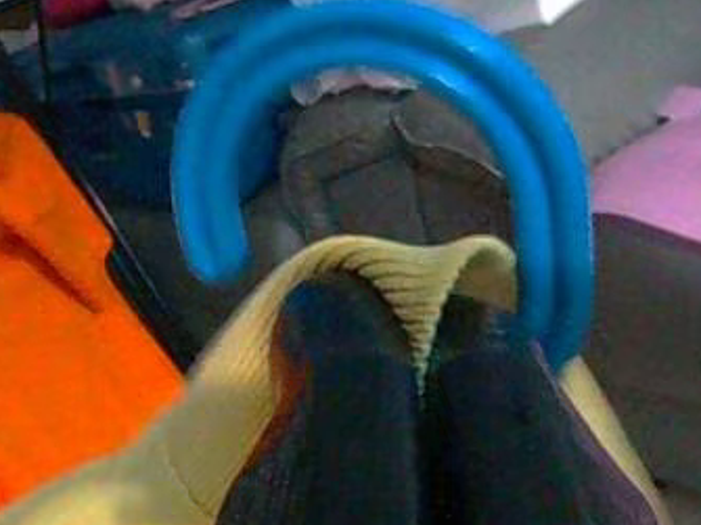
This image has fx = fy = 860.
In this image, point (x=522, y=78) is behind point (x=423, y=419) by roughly 2.2 centimeters.
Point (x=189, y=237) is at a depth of 11.4 centimeters.
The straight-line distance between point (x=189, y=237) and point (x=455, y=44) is 4.3 centimeters.
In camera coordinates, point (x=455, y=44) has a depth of 9.5 centimeters.
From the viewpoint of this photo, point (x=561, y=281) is 9.9 centimeters away.
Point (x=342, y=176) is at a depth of 104.5 centimeters.
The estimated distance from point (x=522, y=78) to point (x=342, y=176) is 95.5 centimeters.
